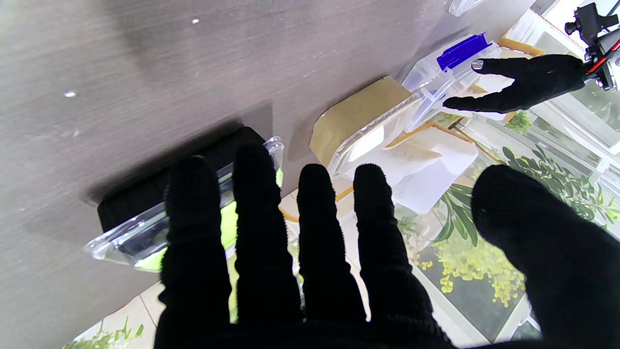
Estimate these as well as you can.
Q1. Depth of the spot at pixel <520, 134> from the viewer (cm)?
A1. 76.7 centimetres

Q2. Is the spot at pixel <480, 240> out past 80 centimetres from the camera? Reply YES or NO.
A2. NO

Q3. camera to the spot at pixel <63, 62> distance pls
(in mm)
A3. 109 millimetres

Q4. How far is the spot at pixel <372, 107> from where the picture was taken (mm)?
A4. 352 millimetres

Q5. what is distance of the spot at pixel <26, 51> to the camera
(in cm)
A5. 9.8 centimetres

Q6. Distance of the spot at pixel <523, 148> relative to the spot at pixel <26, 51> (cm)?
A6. 93.4 centimetres

